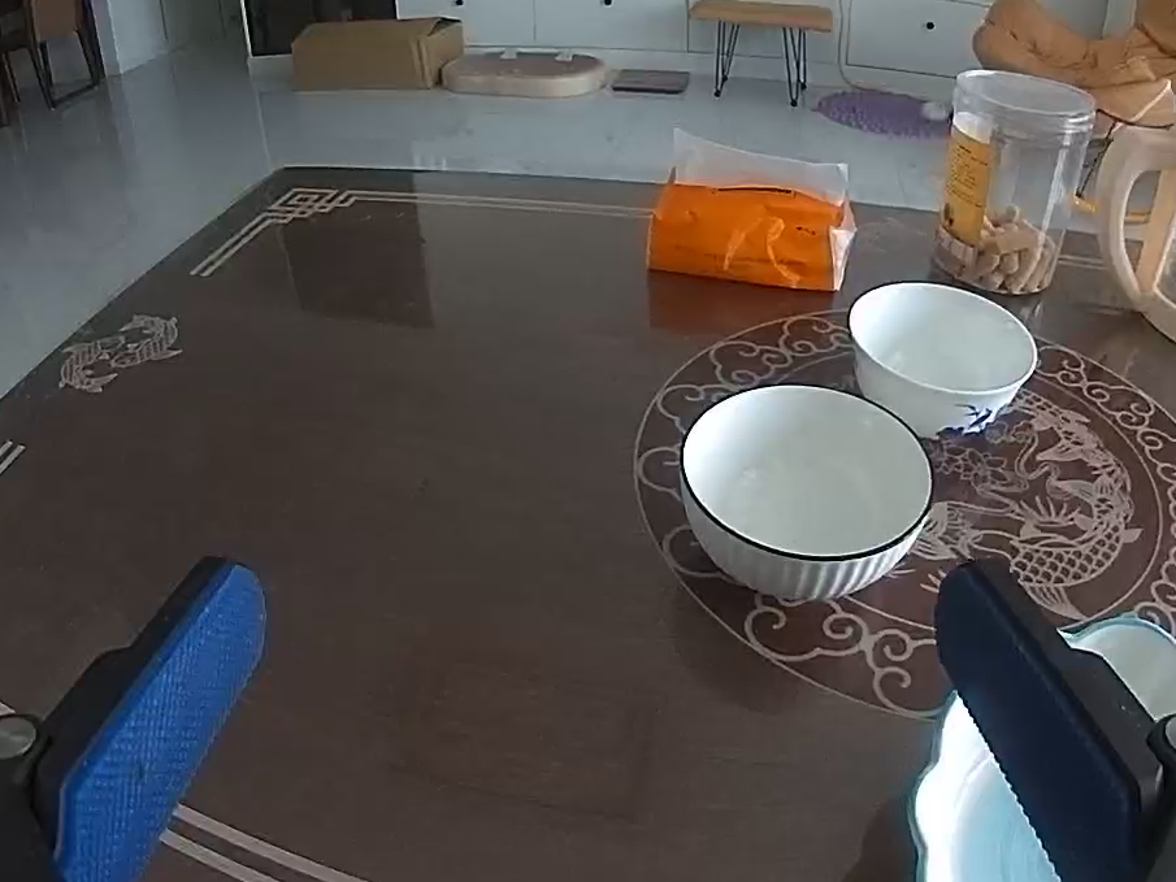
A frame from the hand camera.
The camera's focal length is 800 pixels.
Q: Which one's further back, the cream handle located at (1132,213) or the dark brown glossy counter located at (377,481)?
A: The cream handle
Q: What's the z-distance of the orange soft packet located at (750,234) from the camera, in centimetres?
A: 57 cm
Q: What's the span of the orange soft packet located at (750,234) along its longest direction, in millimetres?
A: 146 mm
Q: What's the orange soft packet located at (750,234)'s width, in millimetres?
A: 97 mm
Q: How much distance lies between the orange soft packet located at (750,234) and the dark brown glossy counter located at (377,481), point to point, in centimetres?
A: 32 cm
